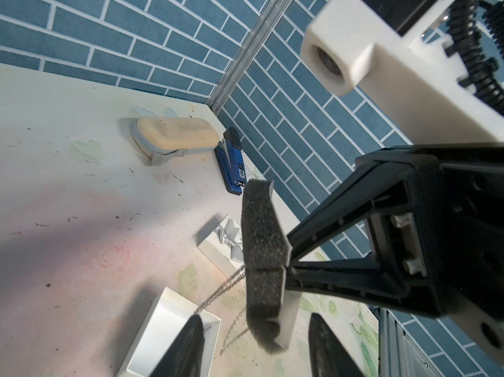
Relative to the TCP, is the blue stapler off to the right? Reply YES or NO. NO.
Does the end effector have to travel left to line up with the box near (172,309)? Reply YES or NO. YES.
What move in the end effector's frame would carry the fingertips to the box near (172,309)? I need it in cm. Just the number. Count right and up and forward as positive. (-8.9, -13.4, 10.3)
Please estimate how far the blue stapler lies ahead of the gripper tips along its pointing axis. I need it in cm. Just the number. 41.8
